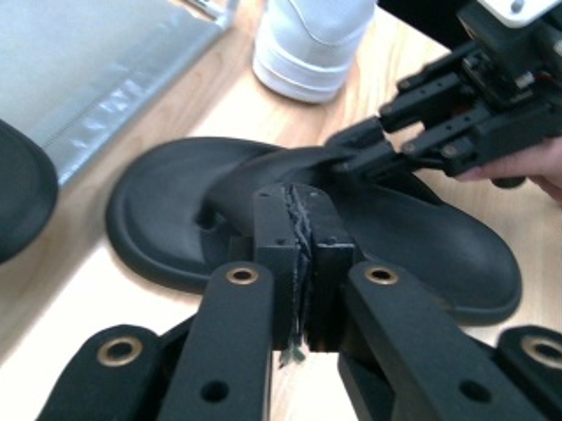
Give the depth of the point at column 216, row 165 relative to the camera. A rough figure will do. Say it as you would aloud.
Answer: Ten inches
How far apart are the point at column 93, row 248 and the point at column 469, row 272 in real space, point to point? A rough figure will do. Say it as you would aloud.
Answer: Ten inches
What's the range from the camera to the point at column 93, row 248? A rough figure will do. Say it as you would aloud.
Answer: Eight inches
What's the z-distance of the point at column 211, row 44 from the camera? A rough figure will do. Say it as you would aloud.
Answer: Thirteen inches
What's the camera depth reading for the point at column 136, row 153? A rough figure will do. Say it as you would aloud.
Answer: Ten inches
distance camera the point at column 469, row 272
A rough figure will do. Say it as you would aloud.
Answer: Eleven inches
Work out which of the point at column 445, row 90 and the point at column 313, row 69 is closer to the camera.
Answer: The point at column 445, row 90
